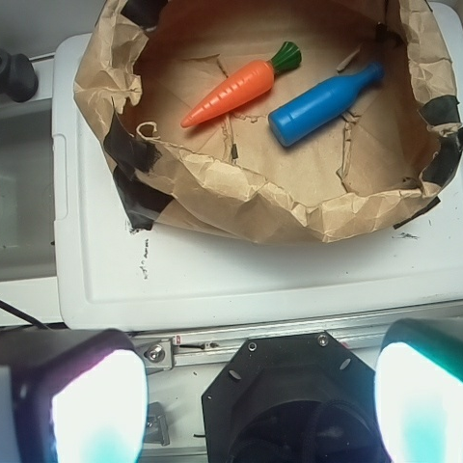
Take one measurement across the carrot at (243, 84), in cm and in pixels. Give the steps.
Physical size ≈ 12.8 cm
Edges: (182, 120), (299, 53)
Apparent size = √((299 - 182)² + (120 - 53)²) = 135 px
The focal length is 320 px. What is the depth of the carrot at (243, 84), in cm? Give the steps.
Distance = focal length × physical size / apparent size = 320 × 12.8 / 135 = 30.3 cm
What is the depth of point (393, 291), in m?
0.290
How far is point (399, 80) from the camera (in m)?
0.286
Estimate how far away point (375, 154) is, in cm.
29.4
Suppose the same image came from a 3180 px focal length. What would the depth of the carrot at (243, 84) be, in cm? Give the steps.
Distance = focal length × physical size / apparent size = 3180 × 12.8 / 135 = 301.5 cm
